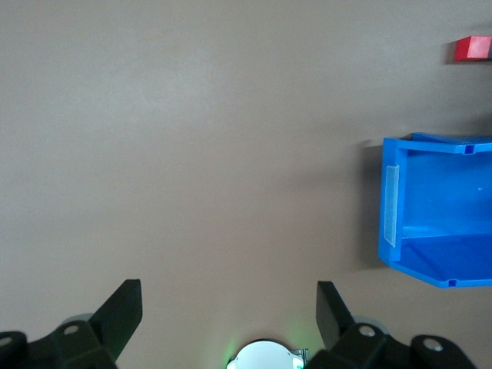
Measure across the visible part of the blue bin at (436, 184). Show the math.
Real span ~ 24.9 cm
Edges: (435, 135), (435, 285)
Apparent span = 285 - 135 = 150 px
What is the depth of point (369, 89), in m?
0.533
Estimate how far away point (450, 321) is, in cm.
65.5
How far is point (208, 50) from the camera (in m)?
0.528
